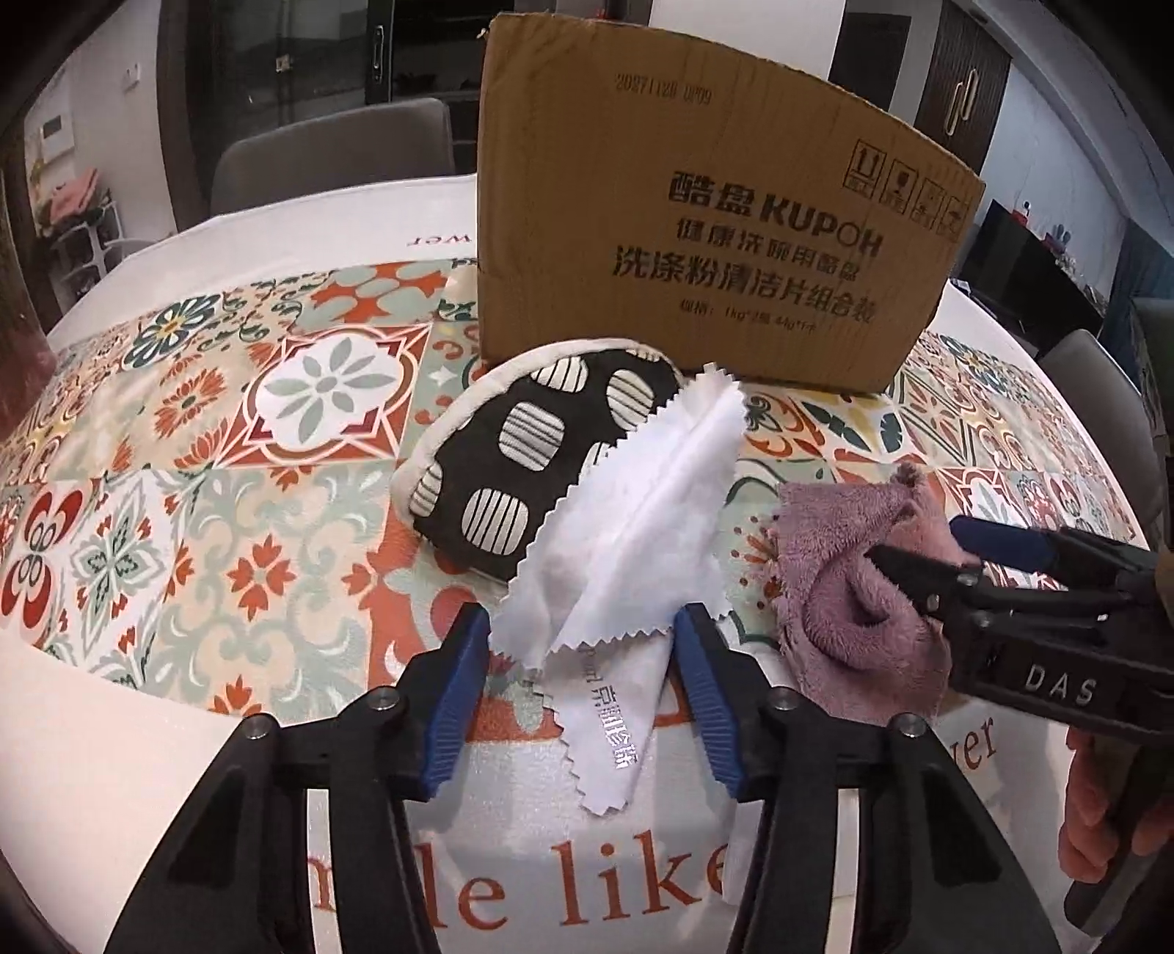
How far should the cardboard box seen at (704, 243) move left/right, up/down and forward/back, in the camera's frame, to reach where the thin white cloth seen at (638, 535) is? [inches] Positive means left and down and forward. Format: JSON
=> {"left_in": 1.3, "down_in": 4.3, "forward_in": -1.3}
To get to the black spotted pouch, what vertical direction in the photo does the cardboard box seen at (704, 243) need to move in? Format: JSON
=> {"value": "down"}
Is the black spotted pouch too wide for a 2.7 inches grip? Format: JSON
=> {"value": false}
